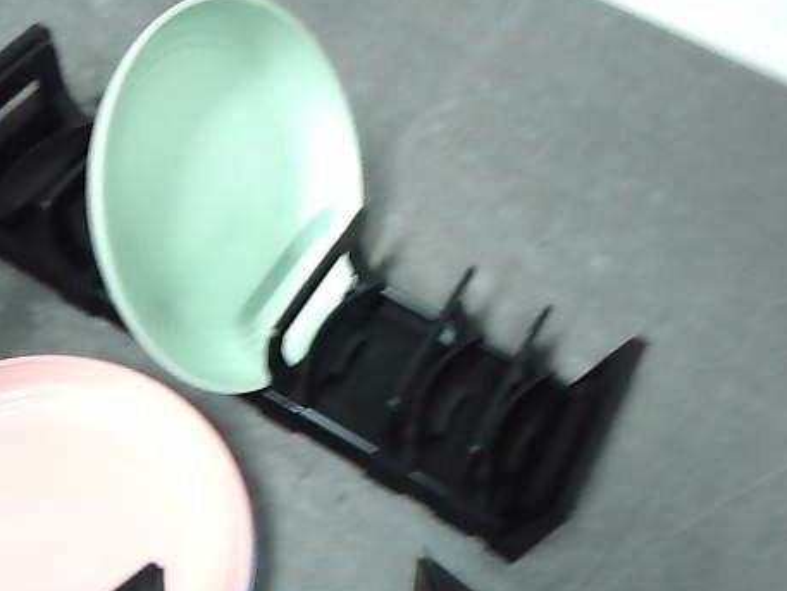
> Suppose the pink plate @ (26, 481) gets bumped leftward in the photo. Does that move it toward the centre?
No.
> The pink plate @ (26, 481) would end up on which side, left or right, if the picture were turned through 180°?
Right.
